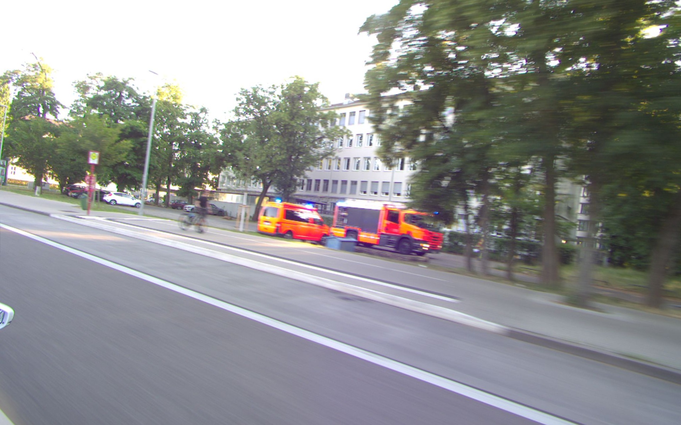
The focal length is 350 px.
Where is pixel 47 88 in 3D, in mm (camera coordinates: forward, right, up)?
(44236, -37248, 16316)

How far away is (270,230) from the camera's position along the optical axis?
63.1 feet

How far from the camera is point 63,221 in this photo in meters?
15.4

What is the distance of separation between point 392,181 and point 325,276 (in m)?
37.6

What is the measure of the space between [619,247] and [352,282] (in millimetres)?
39489

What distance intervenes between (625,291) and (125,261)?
70.0 feet

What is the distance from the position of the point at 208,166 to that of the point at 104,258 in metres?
52.5

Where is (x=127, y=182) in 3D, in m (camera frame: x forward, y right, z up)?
(42.07, -25.79, 4.58)

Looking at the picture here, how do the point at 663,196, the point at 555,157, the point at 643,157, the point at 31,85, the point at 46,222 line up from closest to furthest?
1. the point at 643,157
2. the point at 555,157
3. the point at 46,222
4. the point at 663,196
5. the point at 31,85

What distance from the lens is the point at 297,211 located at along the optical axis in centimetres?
1983

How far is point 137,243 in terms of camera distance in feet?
36.7

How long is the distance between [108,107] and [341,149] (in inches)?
1137

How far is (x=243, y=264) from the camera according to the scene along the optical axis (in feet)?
32.0

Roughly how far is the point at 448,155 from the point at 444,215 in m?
3.87

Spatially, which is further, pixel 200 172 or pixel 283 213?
pixel 200 172

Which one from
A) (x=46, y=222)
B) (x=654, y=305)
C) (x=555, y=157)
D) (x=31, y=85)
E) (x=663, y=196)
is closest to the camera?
(x=555, y=157)

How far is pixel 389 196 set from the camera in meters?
45.2

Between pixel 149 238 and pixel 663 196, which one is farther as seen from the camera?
pixel 663 196

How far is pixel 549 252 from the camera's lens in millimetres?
12266

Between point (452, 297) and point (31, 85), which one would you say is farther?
point (31, 85)

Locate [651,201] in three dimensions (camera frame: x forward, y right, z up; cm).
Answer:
(1694, 1498, 95)

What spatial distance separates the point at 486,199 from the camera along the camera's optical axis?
12471 millimetres

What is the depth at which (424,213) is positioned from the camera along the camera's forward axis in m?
16.1
